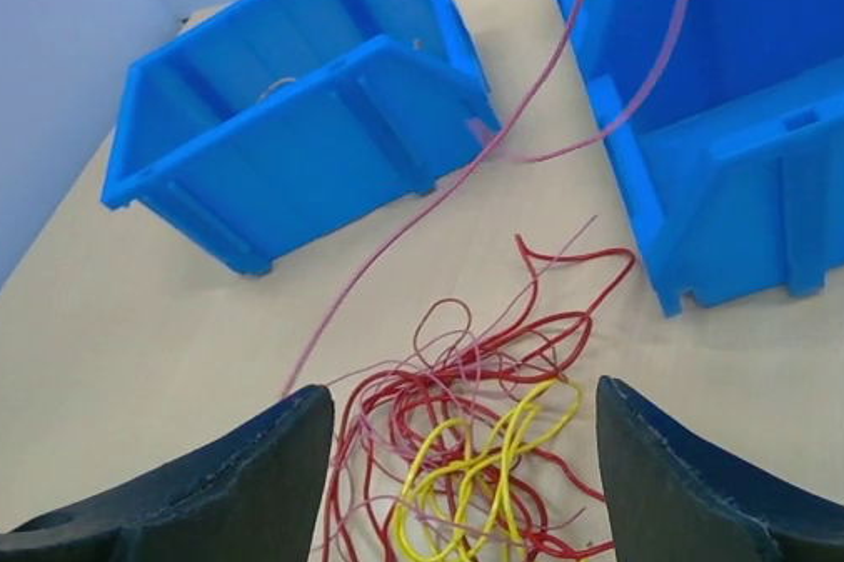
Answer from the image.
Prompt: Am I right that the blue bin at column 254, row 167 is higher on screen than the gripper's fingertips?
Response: yes

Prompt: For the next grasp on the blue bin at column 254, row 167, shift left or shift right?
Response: left

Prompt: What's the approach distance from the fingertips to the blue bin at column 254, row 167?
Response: 0.250 meters

